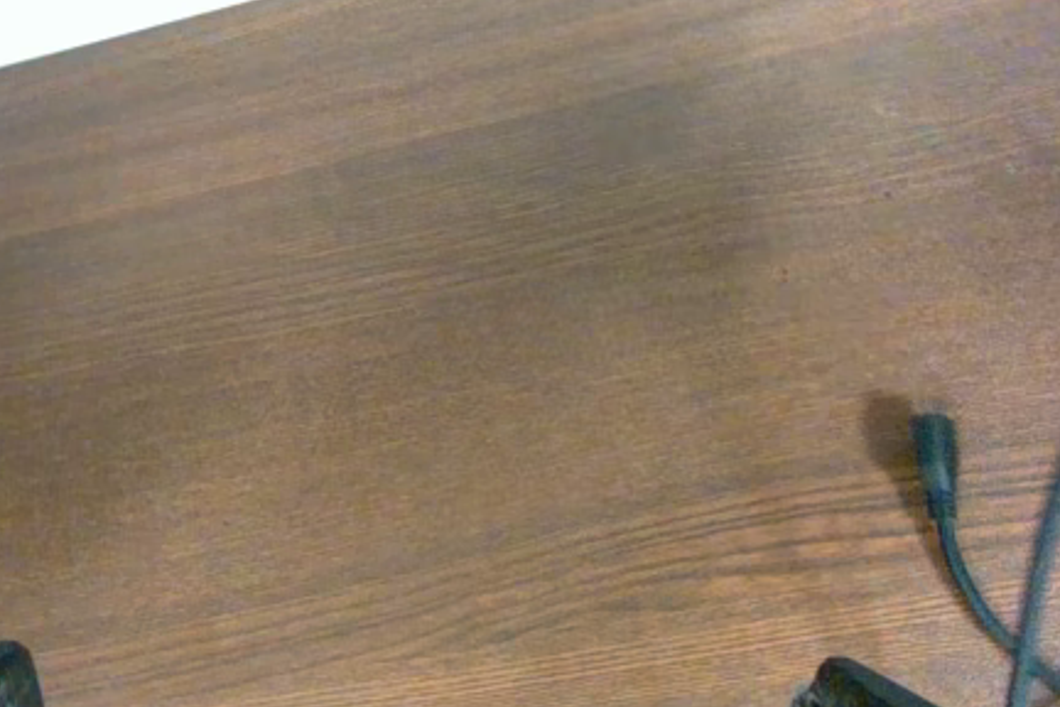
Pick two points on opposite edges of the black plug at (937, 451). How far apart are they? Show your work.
Real size ≈ 4.4 cm
Edge pixels: (930, 412), (949, 516)
Size in the image = √((949 - 930)² + (516 - 412)²) = 106 px
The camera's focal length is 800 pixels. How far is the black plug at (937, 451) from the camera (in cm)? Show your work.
Distance = focal length × real size / size in the image = 800 × 4.4 / 106 = 33.2 cm
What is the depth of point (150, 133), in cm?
48.5
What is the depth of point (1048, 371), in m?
0.340
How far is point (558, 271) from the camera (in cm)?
40.0
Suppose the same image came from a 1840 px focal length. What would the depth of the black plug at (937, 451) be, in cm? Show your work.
Distance = focal length × real size / size in the image = 1840 × 4.4 / 106 = 76.4 cm
